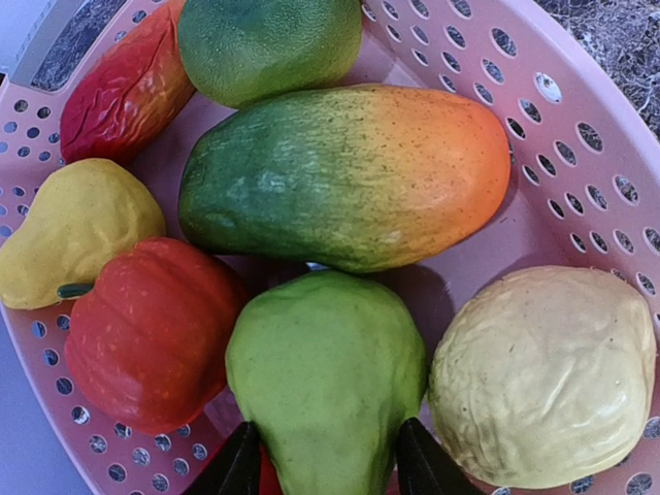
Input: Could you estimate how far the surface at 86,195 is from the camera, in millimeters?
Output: approx. 125 millimeters
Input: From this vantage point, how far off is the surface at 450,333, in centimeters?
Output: approx. 10.0 centimeters
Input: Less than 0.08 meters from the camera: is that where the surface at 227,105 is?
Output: no
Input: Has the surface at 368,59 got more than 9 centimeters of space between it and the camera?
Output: yes
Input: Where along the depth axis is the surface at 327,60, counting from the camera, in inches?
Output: approx. 4.4 inches
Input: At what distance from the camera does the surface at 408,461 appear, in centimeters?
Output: approx. 7.7 centimeters
